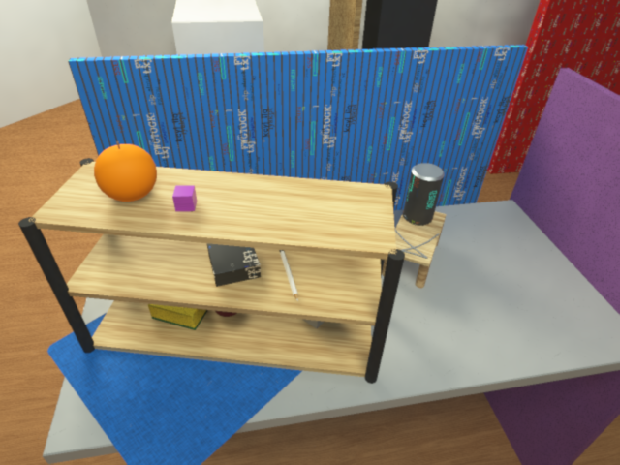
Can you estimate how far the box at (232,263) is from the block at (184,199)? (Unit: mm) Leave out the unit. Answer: 142
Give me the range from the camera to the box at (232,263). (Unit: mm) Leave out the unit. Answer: 693
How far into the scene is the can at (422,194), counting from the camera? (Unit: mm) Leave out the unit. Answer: 887
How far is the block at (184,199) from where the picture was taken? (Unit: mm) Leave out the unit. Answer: 603
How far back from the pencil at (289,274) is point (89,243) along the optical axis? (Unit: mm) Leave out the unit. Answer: 1211
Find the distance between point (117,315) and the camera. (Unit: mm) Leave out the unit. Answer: 817
